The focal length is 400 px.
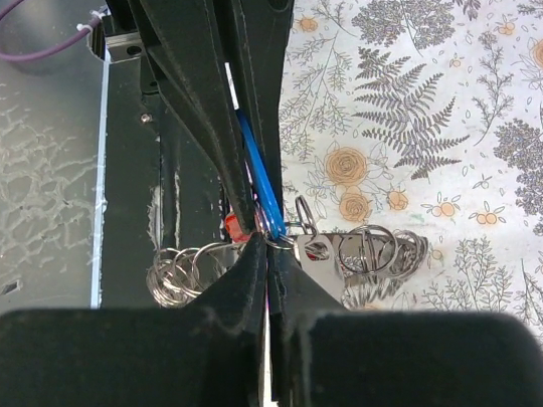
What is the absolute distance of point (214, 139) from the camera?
0.128 m

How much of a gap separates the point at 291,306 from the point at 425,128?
342mm

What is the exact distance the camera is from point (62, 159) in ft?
1.349

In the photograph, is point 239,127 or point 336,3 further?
point 336,3

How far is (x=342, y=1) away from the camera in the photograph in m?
0.434

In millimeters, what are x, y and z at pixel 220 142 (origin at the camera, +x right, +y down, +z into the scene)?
(-16, -20, 127)

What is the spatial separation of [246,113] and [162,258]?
0.266 meters

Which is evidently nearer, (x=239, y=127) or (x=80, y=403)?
(x=80, y=403)

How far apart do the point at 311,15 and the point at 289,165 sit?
18.3 centimetres

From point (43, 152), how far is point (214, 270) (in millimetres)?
234

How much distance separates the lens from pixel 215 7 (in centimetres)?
12.1

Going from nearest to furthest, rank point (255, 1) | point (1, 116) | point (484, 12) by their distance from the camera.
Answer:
point (255, 1) → point (484, 12) → point (1, 116)

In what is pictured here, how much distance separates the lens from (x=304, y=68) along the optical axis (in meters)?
0.413

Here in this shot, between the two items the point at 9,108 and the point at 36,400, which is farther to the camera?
the point at 9,108

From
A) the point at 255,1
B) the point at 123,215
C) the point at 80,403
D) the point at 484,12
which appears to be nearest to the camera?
the point at 80,403

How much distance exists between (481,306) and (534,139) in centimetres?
16.5

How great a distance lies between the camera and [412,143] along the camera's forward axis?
14.70 inches

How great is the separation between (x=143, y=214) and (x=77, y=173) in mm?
90

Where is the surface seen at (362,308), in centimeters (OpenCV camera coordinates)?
(7.7, 8.8, 33.5)

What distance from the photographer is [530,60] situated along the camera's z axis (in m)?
0.385

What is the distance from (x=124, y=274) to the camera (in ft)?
1.196

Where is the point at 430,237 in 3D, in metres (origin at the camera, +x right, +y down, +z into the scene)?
(0.140, 0.030, 0.345)

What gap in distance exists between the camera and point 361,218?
14.07 inches
